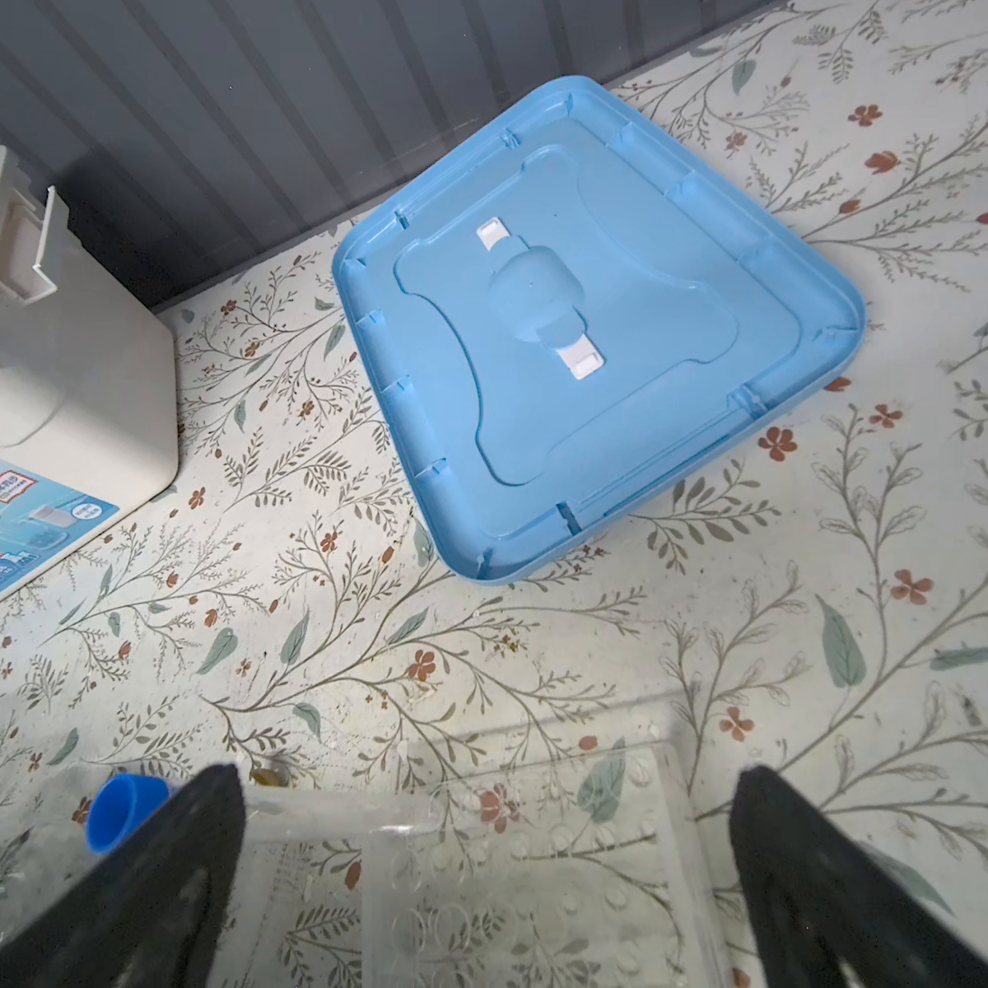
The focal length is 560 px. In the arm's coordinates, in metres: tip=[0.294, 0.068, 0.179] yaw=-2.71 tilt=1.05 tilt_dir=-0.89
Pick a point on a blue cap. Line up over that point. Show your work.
Blue cap: at (129, 797)
Spot straight below the gripper: (639, 812)
Error right in the image ≈ -0.093 m
Error up in the image ≈ 0.002 m
Image right, in the arm's axes = (cos(yaw), sin(yaw)) = (cos(-2.71), sin(-2.71)) = (-0.908, -0.418)
Image up, in the arm's axes = (-sin(yaw), cos(yaw)) = (0.418, -0.908)
Move = error right × image right + error up × image up = -0.093 × (-0.908, -0.418) + 0.002 × (0.418, -0.908) = (0.085, 0.037) m
Target = tip + move = (0.294, 0.068) + (0.085, 0.037) = (0.379, 0.105) m
Distance to move = √(0.085² + 0.037²) = 0.093 m
Lined up before moving (within 0.02 m)? 0.093 ≥ 0.02, so no
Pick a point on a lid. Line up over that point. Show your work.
Lid: at (591, 314)
Spot straight below the gripper: (639, 812)
Error right in the image ≈ 0.009 m, after correcting for the viewing angle (in raw pixels, the point is left of the landing spot)
Error up in the image ≈ 0.250 m
Image right, in the arm's axes = (cos(yaw), sin(yaw)) = (cos(-2.71), sin(-2.71)) = (-0.908, -0.418)
Image up, in the arm's axes = (-sin(yaw), cos(yaw)) = (0.418, -0.908)
Move = error right × image right + error up × image up = 0.009 × (-0.908, -0.418) + 0.250 × (0.418, -0.908) = (0.096, -0.231) m
Target = tip + move = (0.294, 0.068) + (0.096, -0.231) = (0.390, -0.163) m
Distance to move = √(0.096² + (-0.231)²) = 0.250 m
Lined up before moving (within 0.02 m)? 0.250 ≥ 0.02, so no
